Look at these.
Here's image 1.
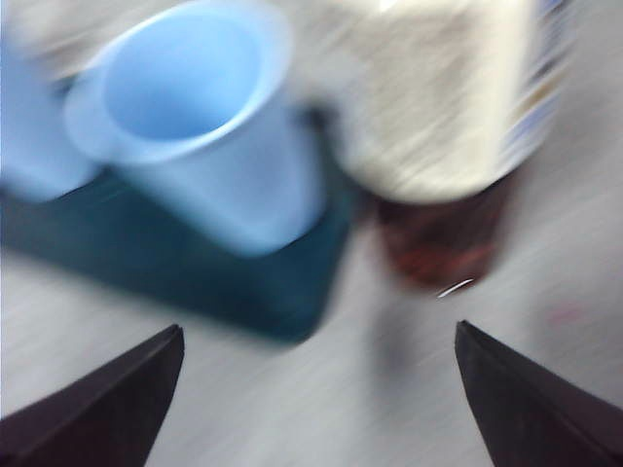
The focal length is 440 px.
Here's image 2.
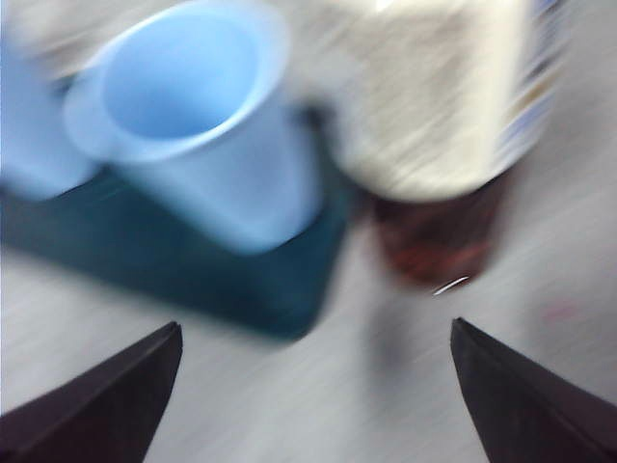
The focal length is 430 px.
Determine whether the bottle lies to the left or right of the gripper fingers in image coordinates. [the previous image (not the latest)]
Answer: right
